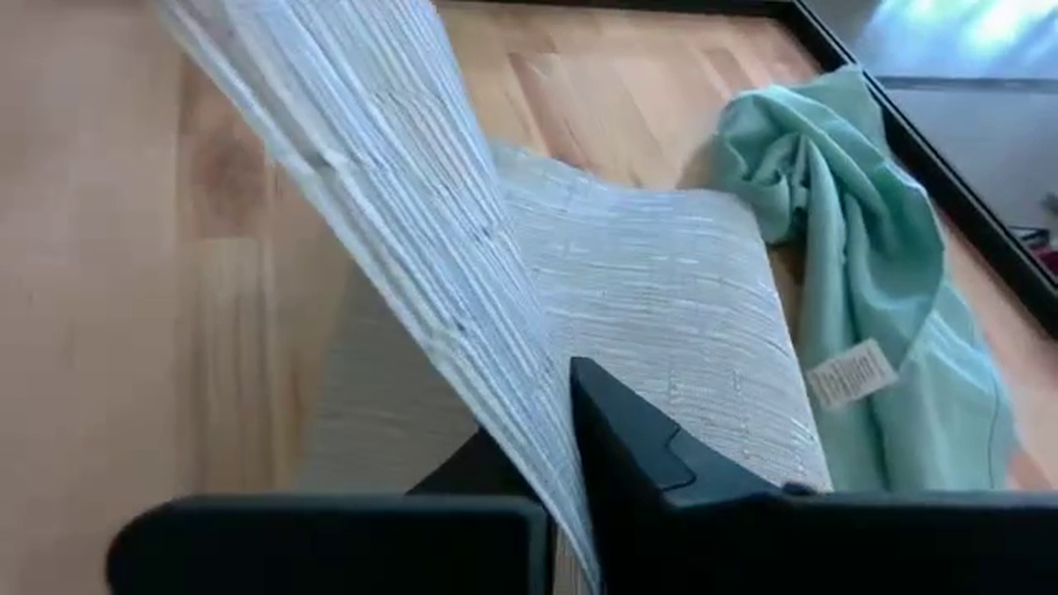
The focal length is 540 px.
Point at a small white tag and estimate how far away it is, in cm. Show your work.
Location: (853, 374)
Opposite edges: (839, 354), (861, 396)
Span in the image = sqrt((861 - 839)^2 + (396 - 354)^2) = 47 px
Real span ≈ 2.4 cm
Distance = focal length * real span / span in the image = 540 * 2.4 / 47 = 27.6 cm
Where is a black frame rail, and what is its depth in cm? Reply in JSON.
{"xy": [1012, 261], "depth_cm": 40.7}
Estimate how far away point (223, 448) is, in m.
0.229
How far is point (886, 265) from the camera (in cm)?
31.7
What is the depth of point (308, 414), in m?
0.243
